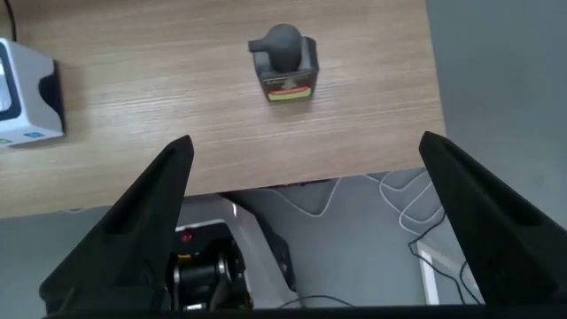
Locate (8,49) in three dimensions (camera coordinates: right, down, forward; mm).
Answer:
(-319, -124, 331)

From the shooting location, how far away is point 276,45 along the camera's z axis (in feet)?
0.813

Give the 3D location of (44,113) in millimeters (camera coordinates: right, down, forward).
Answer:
(-303, -55, 361)

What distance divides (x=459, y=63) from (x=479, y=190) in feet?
4.156

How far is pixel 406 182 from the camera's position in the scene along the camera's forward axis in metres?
1.118

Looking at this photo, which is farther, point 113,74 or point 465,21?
point 465,21

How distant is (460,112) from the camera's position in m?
1.112

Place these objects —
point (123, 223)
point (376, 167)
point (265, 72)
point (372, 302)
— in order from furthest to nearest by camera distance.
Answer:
1. point (372, 302)
2. point (376, 167)
3. point (265, 72)
4. point (123, 223)

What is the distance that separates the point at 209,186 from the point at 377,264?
93.5cm

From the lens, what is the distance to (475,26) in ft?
3.709

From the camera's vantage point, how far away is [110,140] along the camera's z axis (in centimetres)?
39.0

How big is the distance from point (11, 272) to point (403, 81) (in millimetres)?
1536

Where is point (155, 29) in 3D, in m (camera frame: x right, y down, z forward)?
(-0.178, -0.176, 0.397)

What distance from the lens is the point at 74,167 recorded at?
15.33 inches

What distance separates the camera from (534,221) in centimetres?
7.6

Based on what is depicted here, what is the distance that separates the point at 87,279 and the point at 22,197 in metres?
0.455

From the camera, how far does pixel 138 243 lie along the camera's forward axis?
74mm

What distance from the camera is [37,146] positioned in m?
0.392

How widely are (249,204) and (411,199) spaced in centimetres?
62.9

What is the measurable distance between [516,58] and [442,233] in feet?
2.427

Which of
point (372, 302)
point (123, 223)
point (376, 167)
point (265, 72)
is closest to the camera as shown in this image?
point (123, 223)

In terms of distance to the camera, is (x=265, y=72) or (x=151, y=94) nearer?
(x=265, y=72)

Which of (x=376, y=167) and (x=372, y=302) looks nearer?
(x=376, y=167)
